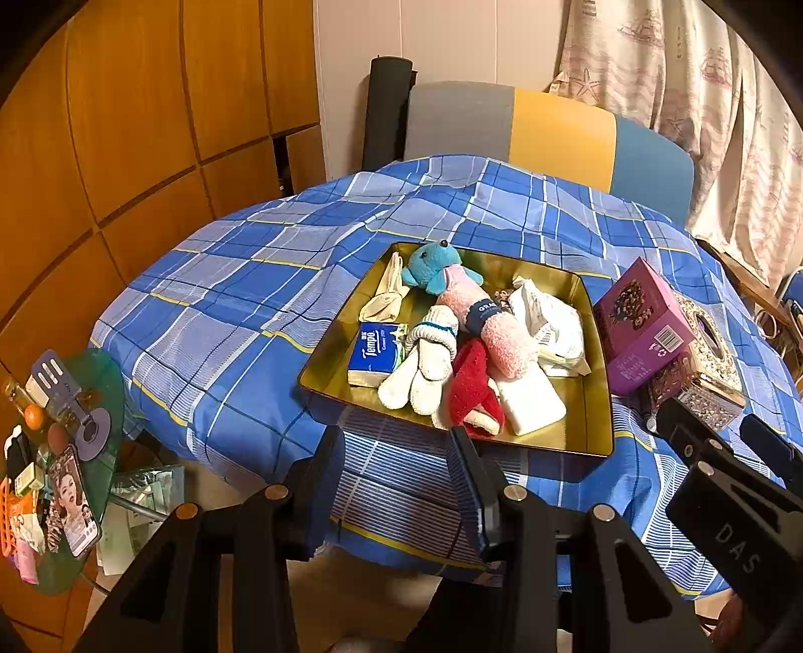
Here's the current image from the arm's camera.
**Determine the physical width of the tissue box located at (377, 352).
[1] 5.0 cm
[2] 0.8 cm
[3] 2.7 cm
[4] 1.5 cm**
1

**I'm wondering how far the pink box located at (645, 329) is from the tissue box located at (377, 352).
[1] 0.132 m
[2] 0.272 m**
2

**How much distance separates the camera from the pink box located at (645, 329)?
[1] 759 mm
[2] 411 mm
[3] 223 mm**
3

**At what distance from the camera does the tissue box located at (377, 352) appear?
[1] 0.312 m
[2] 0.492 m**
1

